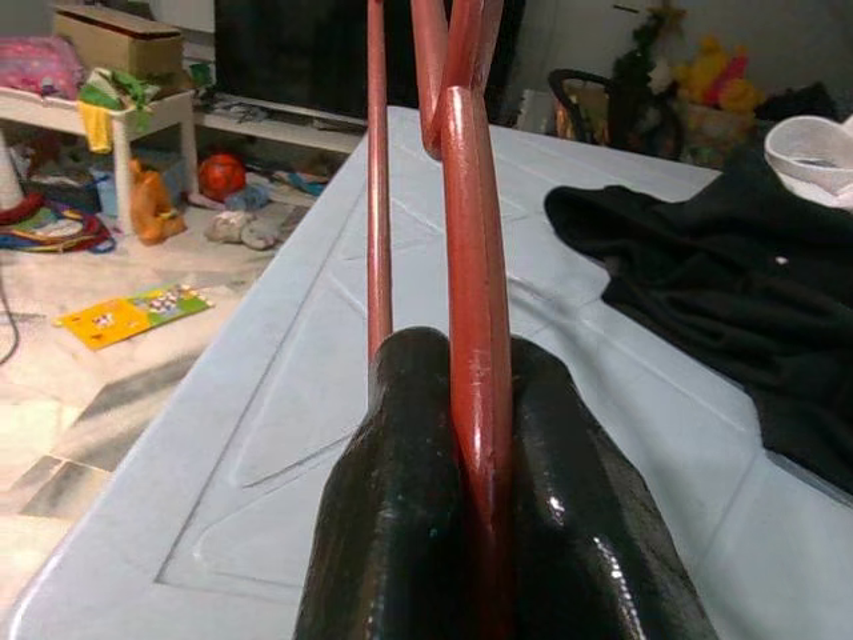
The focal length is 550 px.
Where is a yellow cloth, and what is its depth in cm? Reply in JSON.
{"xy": [96, 116], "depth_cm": 154.6}
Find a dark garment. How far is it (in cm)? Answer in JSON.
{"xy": [736, 272], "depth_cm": 29.5}
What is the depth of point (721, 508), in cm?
19.6
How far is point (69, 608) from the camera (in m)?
0.127
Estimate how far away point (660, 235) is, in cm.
33.3
